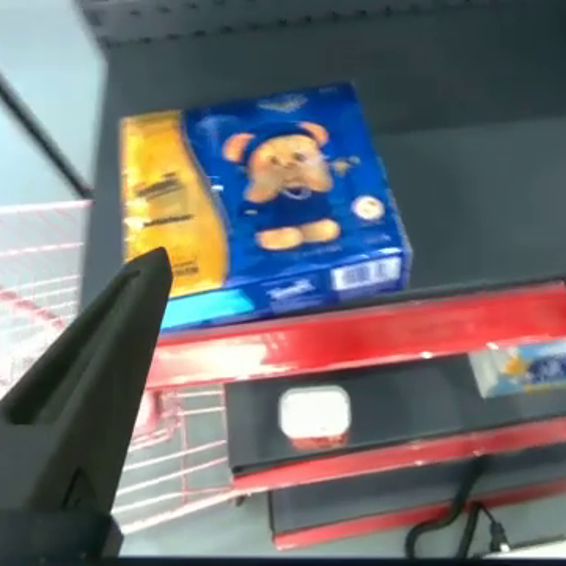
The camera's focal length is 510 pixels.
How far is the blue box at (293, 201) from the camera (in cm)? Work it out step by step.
Actual size ≈ 15.2 cm
Edge pixels: (127, 228), (387, 187)
Size in the image = sqrt((387 - 127)^2 + (228 - 187)^2) = 263 px
Depth = focal length * actual size / size in the image = 510 * 15.2 / 263 = 29.5 cm
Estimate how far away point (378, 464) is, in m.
0.704
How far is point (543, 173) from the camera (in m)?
0.361
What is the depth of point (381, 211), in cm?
28.8
